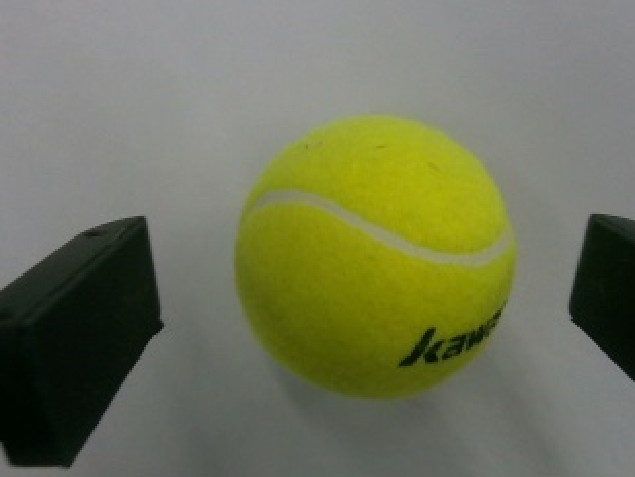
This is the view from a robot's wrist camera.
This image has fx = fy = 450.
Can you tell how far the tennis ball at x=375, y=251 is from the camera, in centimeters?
8.0
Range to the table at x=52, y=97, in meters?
0.154
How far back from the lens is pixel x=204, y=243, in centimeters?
14.8
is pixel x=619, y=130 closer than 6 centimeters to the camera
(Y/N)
N
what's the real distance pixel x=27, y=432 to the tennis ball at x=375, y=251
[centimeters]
5.9
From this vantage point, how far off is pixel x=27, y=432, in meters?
0.063
